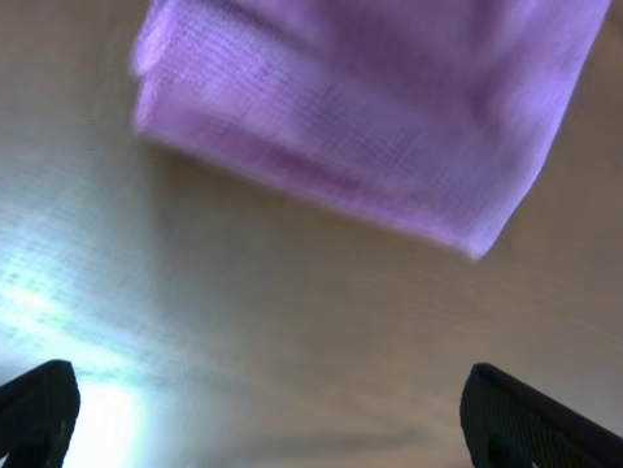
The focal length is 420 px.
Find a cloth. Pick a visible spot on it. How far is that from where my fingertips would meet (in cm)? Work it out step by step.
Where the fingertips would meet: pixel (261, 384), depth ≈ 9.5 cm
Cloth: pixel (382, 104), depth ≈ 13.5 cm
Ahead = object depth - fingertip depth = 13.5 - 9.5 = 4.0 cm
Right of the fingertips ≈ 3.8 cm
Down from the fingertips ≈ -7.6 cm
Distance = √(ahead² + right² + down²) = √(4.0² + 3.8² + (-7.6)²) = 9.4 cm
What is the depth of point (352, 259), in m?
0.173
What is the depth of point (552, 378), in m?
0.203
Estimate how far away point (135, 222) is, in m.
0.155
